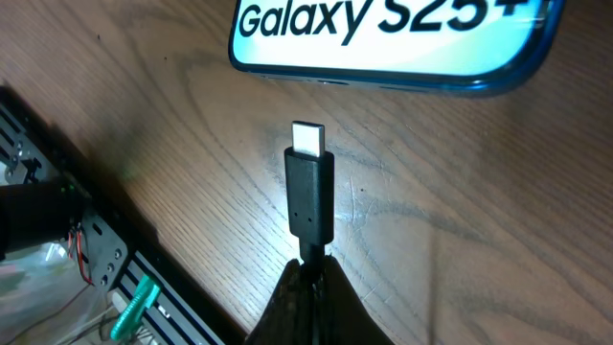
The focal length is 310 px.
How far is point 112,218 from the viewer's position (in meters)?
0.319

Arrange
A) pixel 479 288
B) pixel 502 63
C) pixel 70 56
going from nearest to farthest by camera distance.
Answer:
1. pixel 502 63
2. pixel 479 288
3. pixel 70 56

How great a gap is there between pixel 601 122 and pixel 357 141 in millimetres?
143

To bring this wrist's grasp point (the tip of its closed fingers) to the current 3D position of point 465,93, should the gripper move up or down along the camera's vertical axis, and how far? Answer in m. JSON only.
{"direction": "up", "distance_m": 0.048}

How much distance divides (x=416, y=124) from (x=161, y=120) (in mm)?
234

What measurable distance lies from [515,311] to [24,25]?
573 millimetres

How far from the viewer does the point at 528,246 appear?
19.7 cm

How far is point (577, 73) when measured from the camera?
0.181 meters

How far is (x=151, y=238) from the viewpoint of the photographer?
0.320 meters

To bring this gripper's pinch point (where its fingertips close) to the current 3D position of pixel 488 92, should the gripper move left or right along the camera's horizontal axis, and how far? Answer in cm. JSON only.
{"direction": "right", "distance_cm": 3.1}

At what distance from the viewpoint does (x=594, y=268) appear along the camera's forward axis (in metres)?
0.186

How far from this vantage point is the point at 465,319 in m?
0.215

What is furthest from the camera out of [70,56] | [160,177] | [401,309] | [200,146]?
[70,56]

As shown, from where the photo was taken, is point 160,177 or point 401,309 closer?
point 401,309

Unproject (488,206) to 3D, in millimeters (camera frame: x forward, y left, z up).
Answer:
(204, -123, -24)

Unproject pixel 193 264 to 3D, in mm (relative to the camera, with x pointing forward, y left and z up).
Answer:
(301, 106, -91)

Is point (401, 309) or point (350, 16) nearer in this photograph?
point (350, 16)

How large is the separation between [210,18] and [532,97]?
253 millimetres

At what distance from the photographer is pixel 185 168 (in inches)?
11.60

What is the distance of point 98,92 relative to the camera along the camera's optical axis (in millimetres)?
333

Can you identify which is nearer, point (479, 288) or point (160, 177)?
point (479, 288)

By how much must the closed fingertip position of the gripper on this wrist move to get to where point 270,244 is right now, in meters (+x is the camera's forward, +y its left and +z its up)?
(0.172, 0.028, -0.029)

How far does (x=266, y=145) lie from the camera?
0.851 ft

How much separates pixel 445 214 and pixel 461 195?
0.053 feet

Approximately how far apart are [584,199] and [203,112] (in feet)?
0.935

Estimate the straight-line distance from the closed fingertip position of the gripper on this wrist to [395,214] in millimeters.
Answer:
148

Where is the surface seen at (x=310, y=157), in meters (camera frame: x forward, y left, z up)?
(0.082, -0.002, 0.003)
